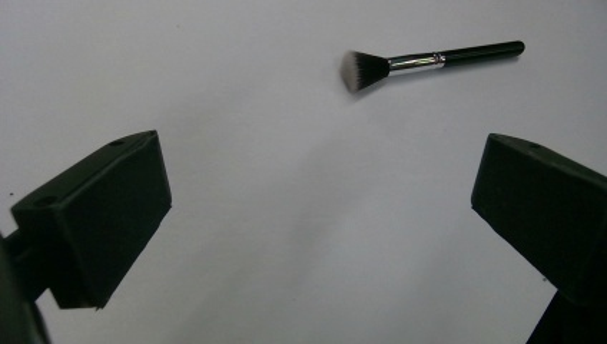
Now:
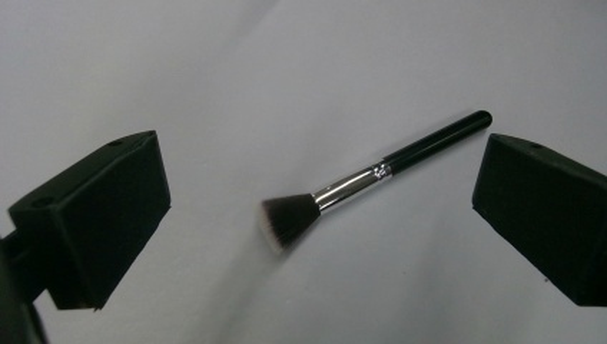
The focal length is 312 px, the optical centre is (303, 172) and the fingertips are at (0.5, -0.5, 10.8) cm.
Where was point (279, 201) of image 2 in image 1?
[366, 56]
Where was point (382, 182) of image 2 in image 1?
[435, 70]
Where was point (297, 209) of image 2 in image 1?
[376, 67]
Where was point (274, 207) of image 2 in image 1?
[361, 57]
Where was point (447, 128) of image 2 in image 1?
[488, 45]
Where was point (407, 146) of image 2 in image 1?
[456, 49]
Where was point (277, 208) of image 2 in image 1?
[363, 60]
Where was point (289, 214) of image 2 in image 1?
[371, 68]
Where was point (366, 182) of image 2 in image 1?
[424, 63]
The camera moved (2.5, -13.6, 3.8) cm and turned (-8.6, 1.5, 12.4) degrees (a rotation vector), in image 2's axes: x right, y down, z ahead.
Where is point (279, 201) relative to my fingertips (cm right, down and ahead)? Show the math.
In image 1: (366, 56)
Lens distortion: small
Without the rotation = (366, 56) rotated by (8.6, -1.5, -12.4) degrees = (328, -11)
Shift in y = -11 − 201 = -212 px
Pixels from centre = -11 − 172 = -183 px
Depth = (focal length × move down − pixels from centre × move ahead) ÷ shift = (312 × (-13.6) − (-183) × 3.8) ÷ (-212) = (-4243.2 − (-695.4)) ÷ (-212) = -3547.8 ÷ (-212) = 16.7 cm
Right of the camera = (x − centre x) × depth ÷ focal length = (279 − 303) × 16.7 ÷ 312 = -1.3 cm
Down from the camera = (y − centre y) × depth ÷ focal length = (201 − 172) × 16.7 ÷ 312 = 1.6 cm
From the fingertips = (right, down, depth) − fingertips = (-1.3, 1.6, 16.7) − (0.5, -0.5, 10.8) = (-1.8, 2.1, 5.9) cm
Between the fingers? no
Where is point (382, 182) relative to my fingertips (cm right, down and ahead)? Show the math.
In image 1: (435, 70)
Lens distortion: small
Without the rotation = (435, 70) rotated by (8.6, -1.5, -12.4) degrees = (403, -11)
Shift in y = -11 − 182 = -193 px
Pixels from centre = -11 − 172 = -183 px
Depth = (focal length × move down − pixels from centre × move ahead) ÷ shift = (312 × (-13.6) − (-183) × 3.8) ÷ (-193) = (-4243.2 − (-695.4)) ÷ (-193) = -3547.8 ÷ (-193) = 18.4 cm
Right of the camera = (x − centre x) × depth ÷ focal length = (382 − 303) × 18.4 ÷ 312 = 4.7 cm
Down from the camera = (y − centre y) × depth ÷ focal length = (182 − 172) × 18.4 ÷ 312 = 0.6 cm
From the fingertips = (right, down, depth) − fingertips = (4.7, 0.6, 18.4) − (0.5, -0.5, 10.8) = (4.2, 1.1, 7.6) cm
Between the fingers? no
